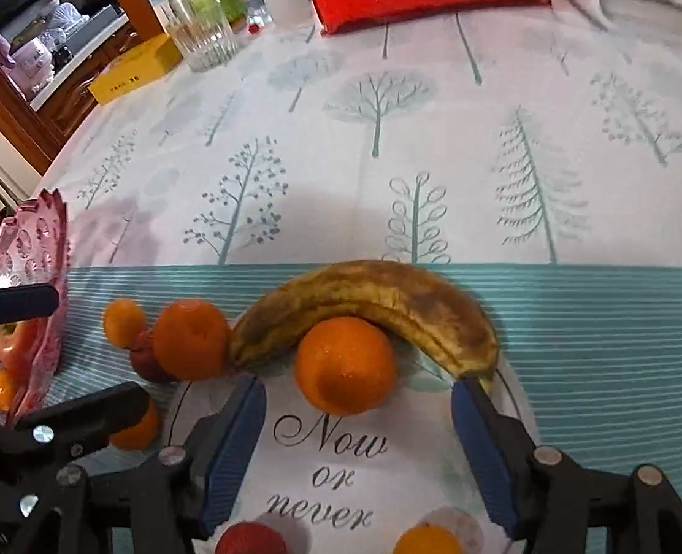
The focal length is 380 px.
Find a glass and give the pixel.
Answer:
[200,32]

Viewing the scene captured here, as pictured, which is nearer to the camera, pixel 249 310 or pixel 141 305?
pixel 249 310

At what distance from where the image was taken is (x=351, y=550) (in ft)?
0.464

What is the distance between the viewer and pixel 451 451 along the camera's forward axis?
0.154m

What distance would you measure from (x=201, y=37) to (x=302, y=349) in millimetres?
464

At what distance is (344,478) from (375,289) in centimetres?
9.2

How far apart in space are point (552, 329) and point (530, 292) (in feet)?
0.079

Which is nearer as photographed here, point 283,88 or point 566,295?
point 566,295

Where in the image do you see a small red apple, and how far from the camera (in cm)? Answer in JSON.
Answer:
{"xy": [252, 553], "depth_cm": 12.8}

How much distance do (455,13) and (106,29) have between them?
161.1 centimetres

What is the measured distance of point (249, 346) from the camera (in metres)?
0.183

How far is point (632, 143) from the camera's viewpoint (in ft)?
0.685

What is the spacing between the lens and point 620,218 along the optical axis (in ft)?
0.607

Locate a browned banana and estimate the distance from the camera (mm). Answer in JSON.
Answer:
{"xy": [370, 305], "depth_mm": 172}

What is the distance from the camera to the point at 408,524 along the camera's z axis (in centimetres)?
14.2

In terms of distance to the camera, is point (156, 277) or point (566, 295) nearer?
point (566, 295)

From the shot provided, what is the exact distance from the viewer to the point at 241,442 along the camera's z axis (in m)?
0.091

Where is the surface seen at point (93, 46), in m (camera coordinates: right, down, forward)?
(-1.049, -0.962, 1.093)

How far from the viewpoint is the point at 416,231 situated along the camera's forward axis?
21.9cm

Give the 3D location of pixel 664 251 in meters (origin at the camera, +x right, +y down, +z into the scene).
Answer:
(0.197, -0.017, 0.165)
